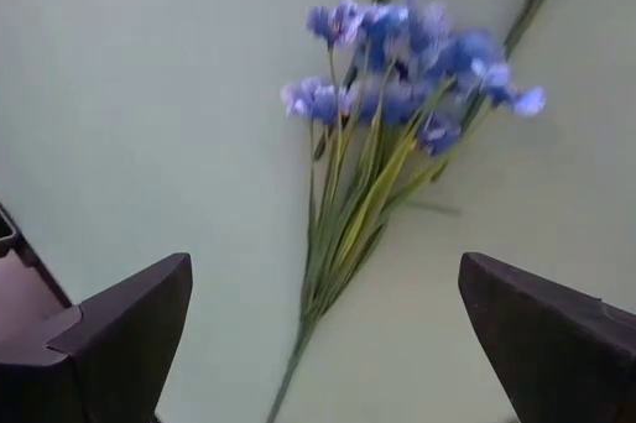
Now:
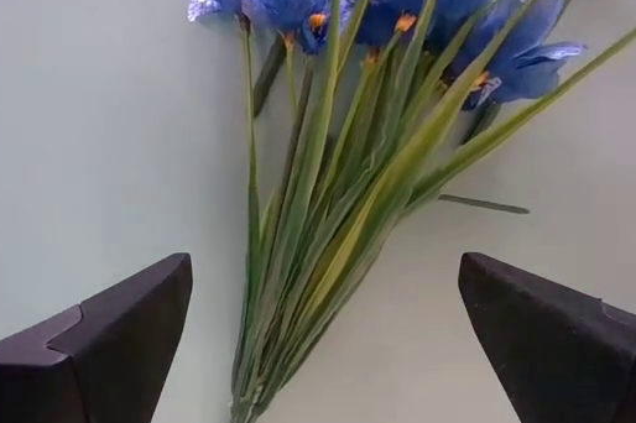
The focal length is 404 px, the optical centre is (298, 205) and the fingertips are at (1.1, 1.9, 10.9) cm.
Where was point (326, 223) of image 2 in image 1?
[344, 213]
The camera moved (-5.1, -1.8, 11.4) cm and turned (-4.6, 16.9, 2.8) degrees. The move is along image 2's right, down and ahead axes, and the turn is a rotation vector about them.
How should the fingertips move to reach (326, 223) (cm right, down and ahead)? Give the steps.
Match in image 1: (344, 213)
Lens distortion: small
Corrected for the turn = (344, 213) rotated by (4.6, -16.9, -2.8) degrees = (223, 181)
Disparity in x = 223 − 326 = -103 px
Pixels from centre = 223 − 298 = -75 px
Depth = (focal length × move right − pixels from centre × move ahead) ÷ disparity = (404 × (-5.1) − (-75) × 11.4) ÷ (-103) = (-2060.4 − (-855)) ÷ (-103) = -1205.4 ÷ (-103) = 11.7 cm
Right of the camera = (x − centre x) × depth ÷ focal length = (326 − 298) × 11.7 ÷ 404 = 0.8 cm
Down from the camera = (y − centre y) × depth ÷ focal length = (223 − 205) × 11.7 ÷ 404 = 0.5 cm
Offset = (right, down, depth) − fingertips = (0.8, 0.5, 11.7) − (1.1, 1.9, 10.9) = (-0.3, -1.4, 0.8) cm
Between the fingers? maybe
